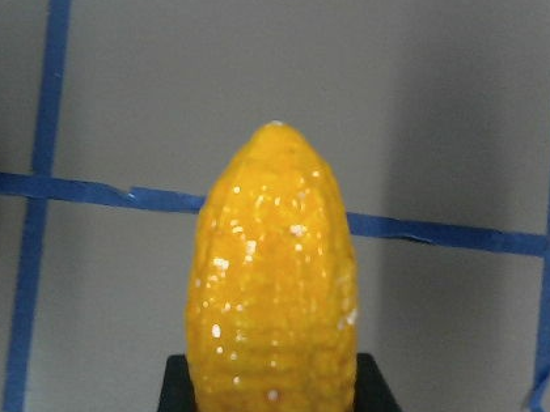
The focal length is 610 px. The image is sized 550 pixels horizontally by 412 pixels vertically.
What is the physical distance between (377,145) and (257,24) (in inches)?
3.06

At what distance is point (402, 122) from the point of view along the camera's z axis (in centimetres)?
27.7

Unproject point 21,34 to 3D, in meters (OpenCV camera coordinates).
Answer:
(-0.116, -0.078, 0.265)

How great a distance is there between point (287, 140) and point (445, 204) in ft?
0.51

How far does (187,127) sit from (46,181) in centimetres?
6.9

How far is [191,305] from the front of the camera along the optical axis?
0.14m

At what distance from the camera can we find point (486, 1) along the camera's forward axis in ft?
0.91

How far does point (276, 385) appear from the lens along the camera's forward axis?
128 mm

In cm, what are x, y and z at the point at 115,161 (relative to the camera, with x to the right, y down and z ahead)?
(-7.2, -2.0, 27.0)

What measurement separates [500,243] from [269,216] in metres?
0.18

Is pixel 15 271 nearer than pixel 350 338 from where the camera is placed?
No

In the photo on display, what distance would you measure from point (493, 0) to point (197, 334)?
0.726ft

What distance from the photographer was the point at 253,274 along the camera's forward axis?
12.9 centimetres

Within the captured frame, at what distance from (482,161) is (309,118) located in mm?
80

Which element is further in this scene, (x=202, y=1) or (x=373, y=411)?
(x=202, y=1)

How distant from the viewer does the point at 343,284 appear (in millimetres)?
135

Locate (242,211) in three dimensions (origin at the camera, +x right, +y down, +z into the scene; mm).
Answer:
(-7, 1, 132)

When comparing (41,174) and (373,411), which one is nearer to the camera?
(373,411)

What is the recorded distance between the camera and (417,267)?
27.8cm

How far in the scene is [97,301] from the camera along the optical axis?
0.27 metres

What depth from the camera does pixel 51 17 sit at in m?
0.27
